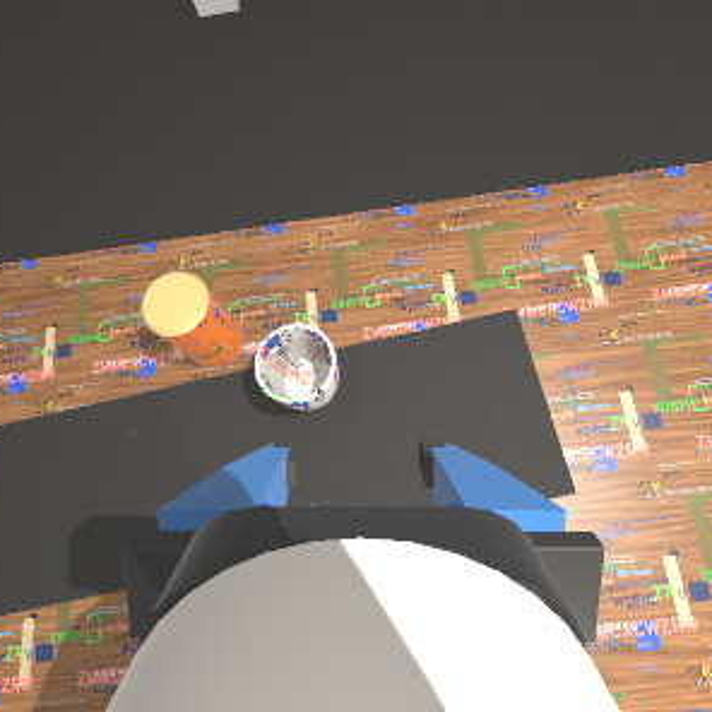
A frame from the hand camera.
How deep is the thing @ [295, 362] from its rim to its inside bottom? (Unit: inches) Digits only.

3.1

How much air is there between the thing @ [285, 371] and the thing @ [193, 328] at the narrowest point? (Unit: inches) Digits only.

1.9

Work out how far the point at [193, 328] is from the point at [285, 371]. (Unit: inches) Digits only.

4.9

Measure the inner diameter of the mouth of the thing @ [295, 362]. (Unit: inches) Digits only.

2.8

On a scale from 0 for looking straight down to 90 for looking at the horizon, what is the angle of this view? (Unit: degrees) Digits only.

17

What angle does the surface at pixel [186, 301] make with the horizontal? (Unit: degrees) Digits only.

0

